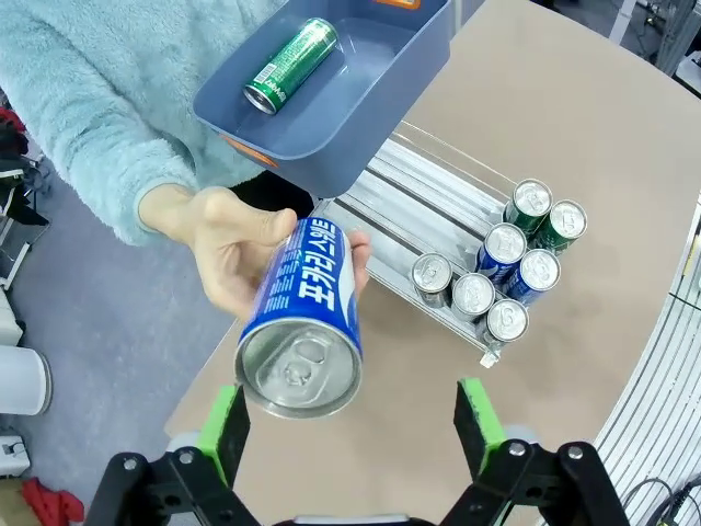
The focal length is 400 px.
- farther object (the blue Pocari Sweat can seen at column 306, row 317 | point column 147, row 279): point column 147, row 279
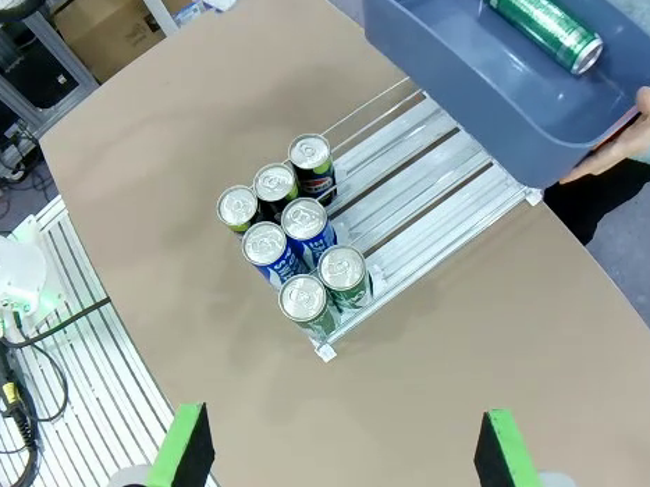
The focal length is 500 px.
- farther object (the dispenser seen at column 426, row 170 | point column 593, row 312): dispenser seen at column 426, row 170
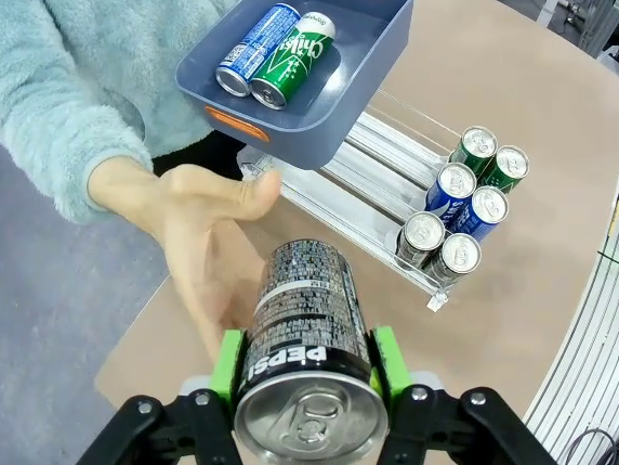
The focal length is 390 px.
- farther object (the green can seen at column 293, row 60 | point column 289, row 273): green can seen at column 293, row 60
